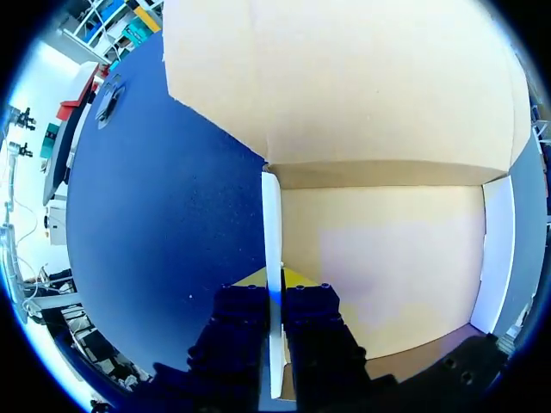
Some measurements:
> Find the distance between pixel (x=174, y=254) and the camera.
12.6 centimeters
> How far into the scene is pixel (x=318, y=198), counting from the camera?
11.3 centimeters
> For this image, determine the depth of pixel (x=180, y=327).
11.9 centimeters
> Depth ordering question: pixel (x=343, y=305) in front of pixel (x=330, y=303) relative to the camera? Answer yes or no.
no
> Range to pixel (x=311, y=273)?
10.8 centimeters
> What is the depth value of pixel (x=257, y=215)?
11.6 centimeters
